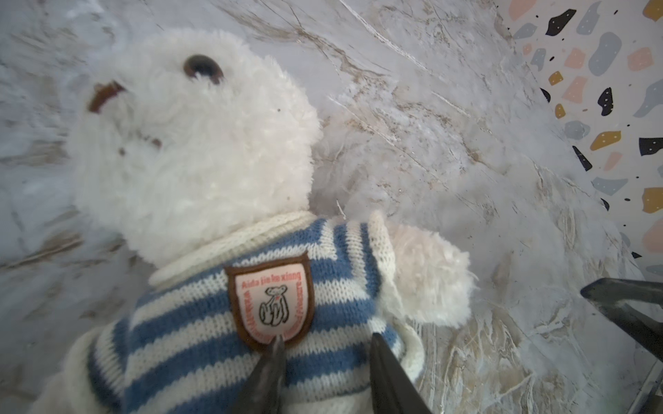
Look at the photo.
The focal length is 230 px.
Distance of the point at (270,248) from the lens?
3.8 in
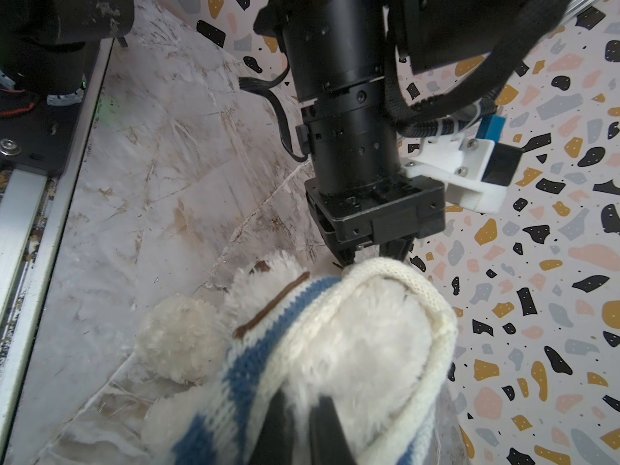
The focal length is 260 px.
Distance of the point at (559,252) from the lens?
21.9 in
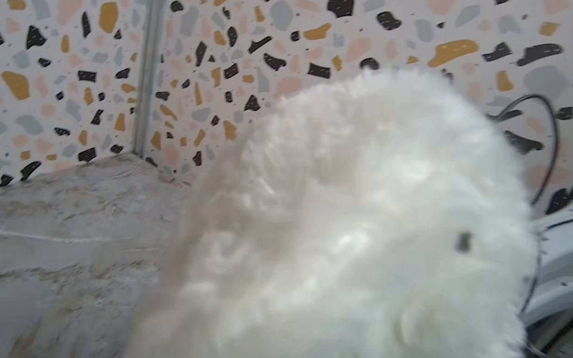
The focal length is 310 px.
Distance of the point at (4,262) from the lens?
15.8 in
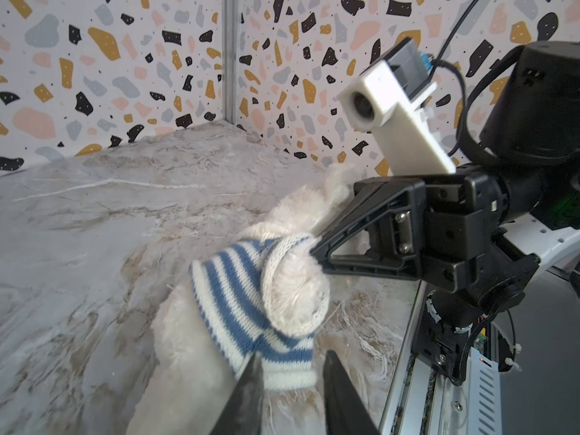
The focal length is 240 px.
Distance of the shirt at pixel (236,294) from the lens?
6.0 in
